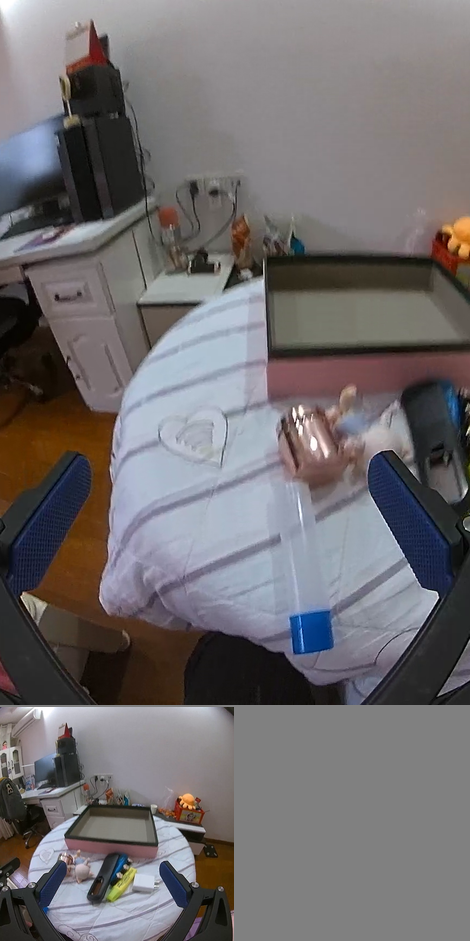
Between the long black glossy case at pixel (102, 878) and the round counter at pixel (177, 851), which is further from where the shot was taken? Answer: the round counter
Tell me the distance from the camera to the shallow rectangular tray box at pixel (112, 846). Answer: approximately 304 mm
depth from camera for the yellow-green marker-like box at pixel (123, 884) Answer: approximately 227 mm
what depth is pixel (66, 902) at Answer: approximately 187 mm
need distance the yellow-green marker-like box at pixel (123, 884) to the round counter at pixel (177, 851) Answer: approximately 211 mm
